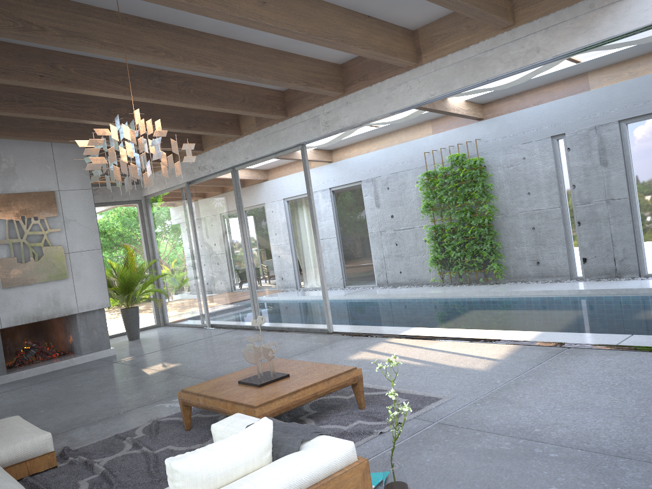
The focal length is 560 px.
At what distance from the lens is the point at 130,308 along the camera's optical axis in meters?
10.3

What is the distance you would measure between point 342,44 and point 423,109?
4335mm

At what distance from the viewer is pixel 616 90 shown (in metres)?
8.78

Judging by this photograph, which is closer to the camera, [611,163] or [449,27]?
[449,27]

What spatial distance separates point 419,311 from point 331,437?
687cm

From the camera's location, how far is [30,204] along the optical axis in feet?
27.4

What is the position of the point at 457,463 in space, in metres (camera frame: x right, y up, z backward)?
(0.77, -1.28, -3.30)

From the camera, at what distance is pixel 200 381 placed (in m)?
6.35

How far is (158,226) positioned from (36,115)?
478cm

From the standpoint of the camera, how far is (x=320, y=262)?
8.10m

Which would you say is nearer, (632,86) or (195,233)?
(632,86)

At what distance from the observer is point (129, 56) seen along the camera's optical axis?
5307mm

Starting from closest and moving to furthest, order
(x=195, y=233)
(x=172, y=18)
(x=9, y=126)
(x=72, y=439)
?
(x=72, y=439), (x=172, y=18), (x=9, y=126), (x=195, y=233)

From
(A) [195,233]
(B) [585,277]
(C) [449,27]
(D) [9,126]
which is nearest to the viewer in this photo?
(C) [449,27]

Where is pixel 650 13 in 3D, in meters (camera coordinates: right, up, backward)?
(2.62, 1.87, -4.56)

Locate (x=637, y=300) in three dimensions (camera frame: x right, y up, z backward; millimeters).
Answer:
(4127, -748, -7492)

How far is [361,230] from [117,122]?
968cm

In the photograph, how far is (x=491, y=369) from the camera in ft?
16.7

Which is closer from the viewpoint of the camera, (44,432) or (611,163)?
(44,432)

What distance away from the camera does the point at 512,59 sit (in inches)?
215

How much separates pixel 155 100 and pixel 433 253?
6.59 metres

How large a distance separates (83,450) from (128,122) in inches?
181

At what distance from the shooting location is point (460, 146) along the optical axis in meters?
11.0
